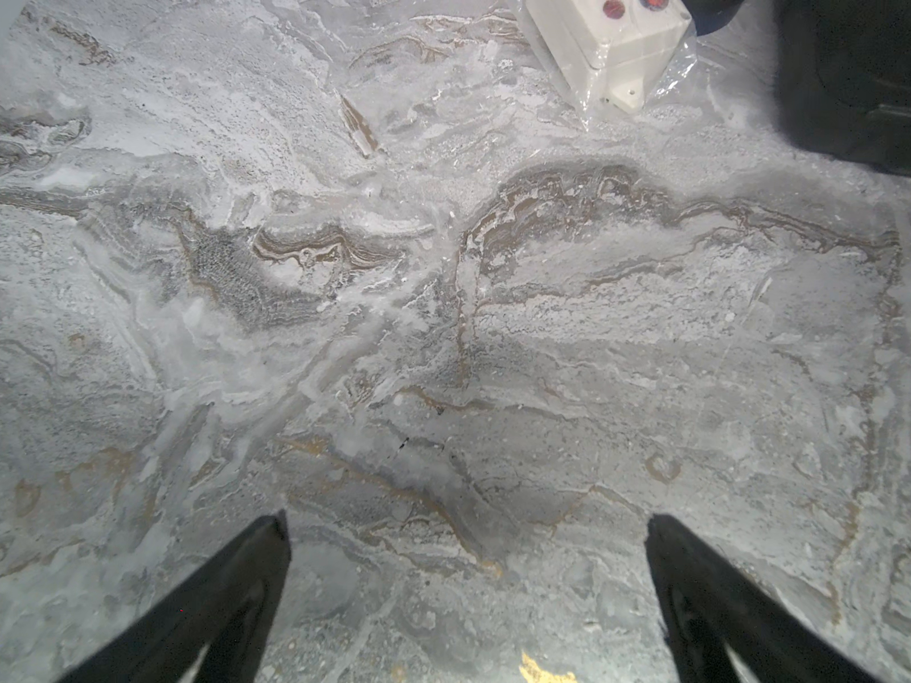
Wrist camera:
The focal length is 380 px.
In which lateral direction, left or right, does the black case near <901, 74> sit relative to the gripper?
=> right
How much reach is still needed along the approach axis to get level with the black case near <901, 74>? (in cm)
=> about 12.4 centimeters
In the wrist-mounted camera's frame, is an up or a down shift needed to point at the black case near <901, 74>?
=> up
